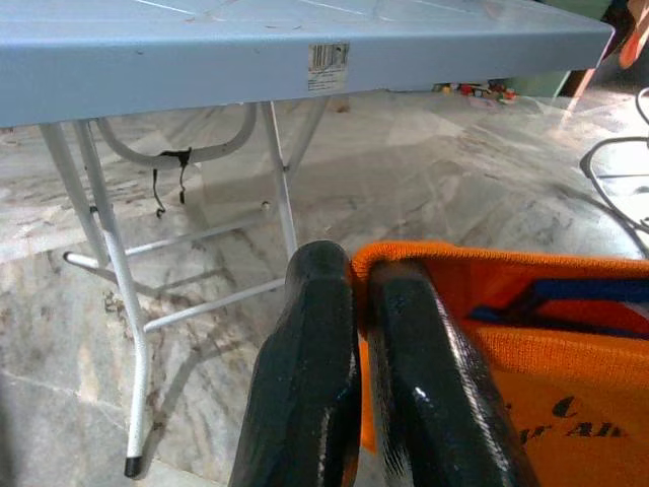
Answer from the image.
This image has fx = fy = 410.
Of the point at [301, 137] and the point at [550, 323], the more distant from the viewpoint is the point at [301, 137].
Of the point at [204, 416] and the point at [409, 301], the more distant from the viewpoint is the point at [204, 416].
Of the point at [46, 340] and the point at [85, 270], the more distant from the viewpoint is the point at [85, 270].
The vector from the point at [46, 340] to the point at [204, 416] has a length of 393 mm.
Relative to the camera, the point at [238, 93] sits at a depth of 291 mm.
